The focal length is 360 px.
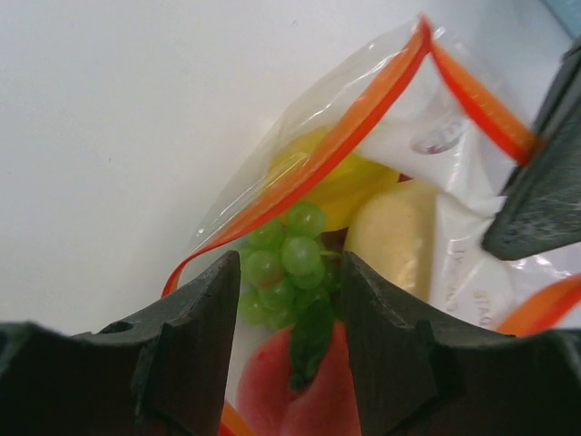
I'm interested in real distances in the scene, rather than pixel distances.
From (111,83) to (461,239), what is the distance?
158mm

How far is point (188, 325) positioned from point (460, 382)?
0.053m

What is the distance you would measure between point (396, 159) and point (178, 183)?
104 millimetres

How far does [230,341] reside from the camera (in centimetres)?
12.4

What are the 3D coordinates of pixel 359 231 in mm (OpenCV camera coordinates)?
(30, 6, 160)

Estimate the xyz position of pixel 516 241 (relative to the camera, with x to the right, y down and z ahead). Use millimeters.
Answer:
(81, 9, 129)

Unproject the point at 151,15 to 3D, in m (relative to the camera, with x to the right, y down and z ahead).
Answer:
(-0.064, -0.090, 0.157)

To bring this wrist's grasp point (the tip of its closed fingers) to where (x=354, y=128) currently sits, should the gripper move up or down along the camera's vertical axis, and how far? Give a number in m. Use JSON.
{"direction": "up", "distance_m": 0.049}

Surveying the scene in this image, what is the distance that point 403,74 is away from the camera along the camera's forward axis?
0.120 m

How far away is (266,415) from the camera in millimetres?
149

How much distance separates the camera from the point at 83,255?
15.5cm

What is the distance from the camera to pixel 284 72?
201mm

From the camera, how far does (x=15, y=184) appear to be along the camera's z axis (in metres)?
0.138

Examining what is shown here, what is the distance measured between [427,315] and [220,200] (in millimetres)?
132

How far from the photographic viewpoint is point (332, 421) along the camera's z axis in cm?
14.1

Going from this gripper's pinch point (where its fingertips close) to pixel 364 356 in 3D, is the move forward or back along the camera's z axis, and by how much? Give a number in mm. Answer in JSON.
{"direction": "back", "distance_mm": 50}

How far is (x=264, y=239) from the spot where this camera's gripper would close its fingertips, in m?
0.016

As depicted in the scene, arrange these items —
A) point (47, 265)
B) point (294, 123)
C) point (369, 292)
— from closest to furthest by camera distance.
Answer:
point (369, 292)
point (47, 265)
point (294, 123)

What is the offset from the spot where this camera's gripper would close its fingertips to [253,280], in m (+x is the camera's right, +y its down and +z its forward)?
(-0.016, 0.011, 0.010)

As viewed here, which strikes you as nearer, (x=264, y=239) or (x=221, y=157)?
(x=264, y=239)

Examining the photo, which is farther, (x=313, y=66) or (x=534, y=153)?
(x=313, y=66)

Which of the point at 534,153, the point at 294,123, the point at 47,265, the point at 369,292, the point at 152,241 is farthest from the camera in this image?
the point at 294,123

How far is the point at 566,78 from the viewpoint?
0.123 metres

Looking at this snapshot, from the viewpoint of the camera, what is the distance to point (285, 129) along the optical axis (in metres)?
0.205

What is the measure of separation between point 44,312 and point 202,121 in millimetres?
111

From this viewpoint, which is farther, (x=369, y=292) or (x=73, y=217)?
(x=73, y=217)

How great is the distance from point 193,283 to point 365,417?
62mm
